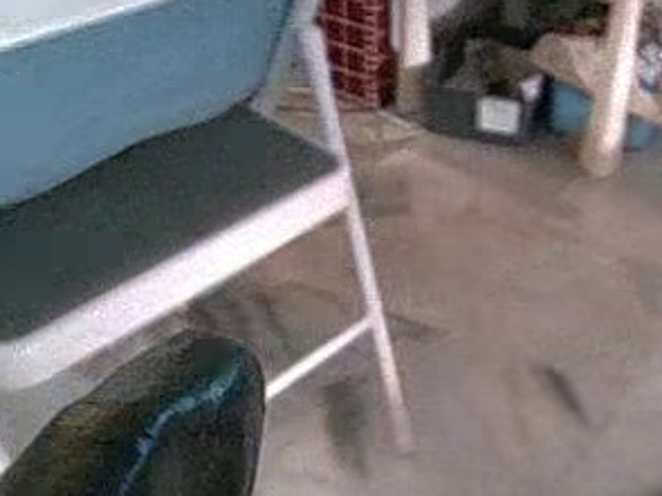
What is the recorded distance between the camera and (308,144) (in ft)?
2.966

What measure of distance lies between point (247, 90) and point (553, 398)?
54.3 cm

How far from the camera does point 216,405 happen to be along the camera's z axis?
0.086 meters

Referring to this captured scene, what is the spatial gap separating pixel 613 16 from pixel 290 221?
33.99 inches

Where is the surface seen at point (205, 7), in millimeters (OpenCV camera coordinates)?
(-96, -189, 768)

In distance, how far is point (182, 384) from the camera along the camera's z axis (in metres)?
0.085

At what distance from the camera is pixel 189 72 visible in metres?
0.837

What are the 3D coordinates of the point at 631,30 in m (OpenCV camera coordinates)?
(0.490, -0.356, 1.457)

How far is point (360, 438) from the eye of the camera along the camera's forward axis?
1.109 m

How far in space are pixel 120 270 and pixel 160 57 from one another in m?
0.179

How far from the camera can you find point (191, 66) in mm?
833

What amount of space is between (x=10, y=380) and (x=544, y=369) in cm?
71.4

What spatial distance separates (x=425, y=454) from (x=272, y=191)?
1.364 feet

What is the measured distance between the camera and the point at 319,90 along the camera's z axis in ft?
2.954

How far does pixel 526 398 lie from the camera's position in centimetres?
114.6

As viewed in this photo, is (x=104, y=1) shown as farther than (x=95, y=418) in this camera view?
Yes

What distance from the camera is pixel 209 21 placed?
79.2cm

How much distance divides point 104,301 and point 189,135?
0.237 metres

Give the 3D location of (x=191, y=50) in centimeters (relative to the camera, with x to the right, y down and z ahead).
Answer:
(-11.3, -16.5, 81.3)
